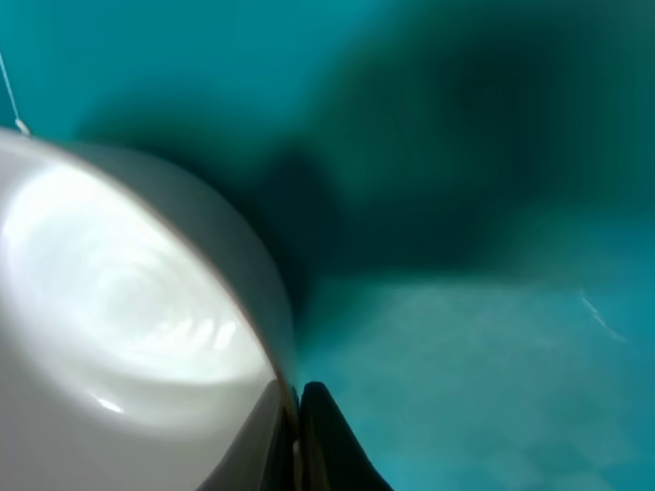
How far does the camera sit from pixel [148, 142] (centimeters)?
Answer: 12.7 centimeters
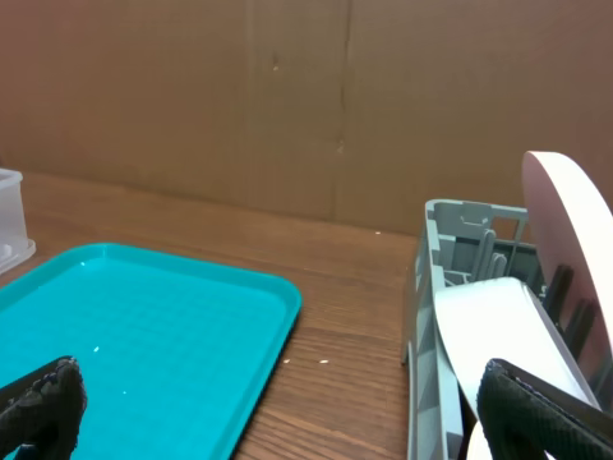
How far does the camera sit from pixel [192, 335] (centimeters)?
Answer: 38.8 centimeters
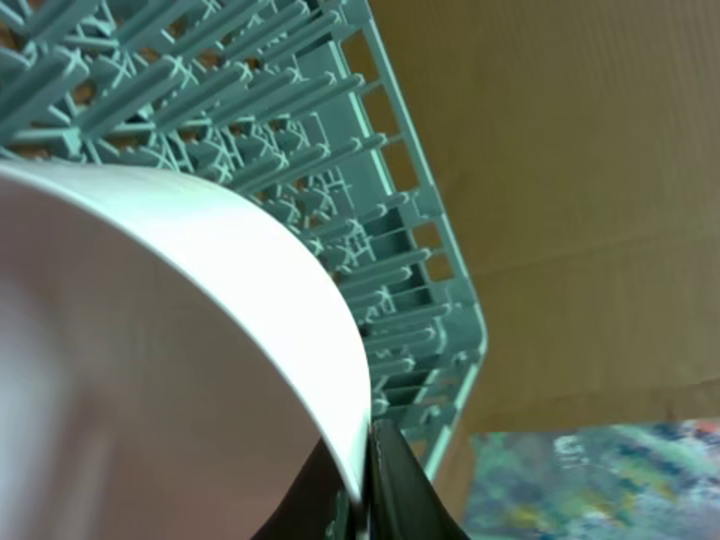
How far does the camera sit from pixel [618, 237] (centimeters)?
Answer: 46.5 centimeters
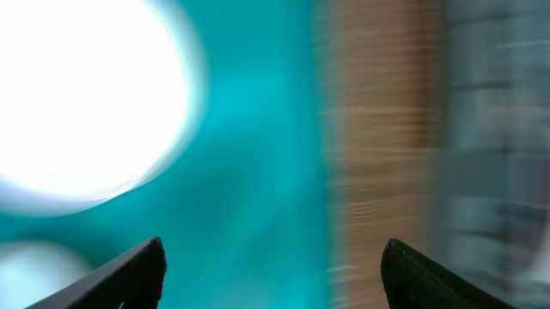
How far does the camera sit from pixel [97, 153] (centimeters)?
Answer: 22.9 centimeters
